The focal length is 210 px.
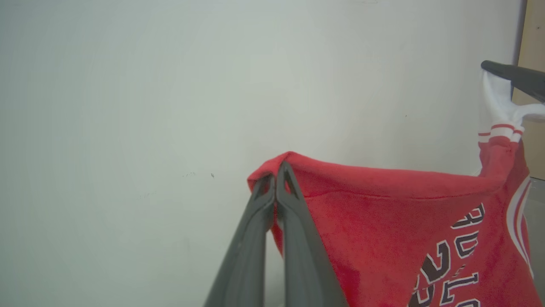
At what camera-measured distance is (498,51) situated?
0.76 metres

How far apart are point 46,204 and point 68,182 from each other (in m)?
0.04

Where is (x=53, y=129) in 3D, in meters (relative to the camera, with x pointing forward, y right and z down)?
(0.267, -0.302, -0.046)

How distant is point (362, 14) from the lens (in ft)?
1.72

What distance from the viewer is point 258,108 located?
0.40 m

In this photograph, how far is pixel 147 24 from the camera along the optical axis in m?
0.30

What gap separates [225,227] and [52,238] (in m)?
0.26

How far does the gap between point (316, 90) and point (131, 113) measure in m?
0.37

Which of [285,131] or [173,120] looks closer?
[173,120]

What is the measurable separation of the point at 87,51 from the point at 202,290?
459 millimetres

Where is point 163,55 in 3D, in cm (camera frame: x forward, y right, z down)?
(31.2, -17.0, -16.7)

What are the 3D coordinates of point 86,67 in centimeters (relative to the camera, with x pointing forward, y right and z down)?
(27.5, -26.2, -13.5)

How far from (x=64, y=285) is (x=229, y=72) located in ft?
1.44

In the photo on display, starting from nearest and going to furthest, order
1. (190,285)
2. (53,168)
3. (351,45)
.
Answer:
(53,168) → (190,285) → (351,45)

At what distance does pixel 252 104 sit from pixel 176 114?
13.7cm

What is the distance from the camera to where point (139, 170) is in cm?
32.4

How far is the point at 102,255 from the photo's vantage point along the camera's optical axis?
1.047ft

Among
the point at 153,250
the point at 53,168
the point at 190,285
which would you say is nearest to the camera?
the point at 53,168

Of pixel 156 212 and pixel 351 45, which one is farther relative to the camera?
pixel 351 45

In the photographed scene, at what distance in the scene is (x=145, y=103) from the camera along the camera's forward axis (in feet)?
1.02

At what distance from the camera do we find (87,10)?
0.962ft

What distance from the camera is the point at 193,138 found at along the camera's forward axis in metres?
0.35

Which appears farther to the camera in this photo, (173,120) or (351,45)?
(351,45)
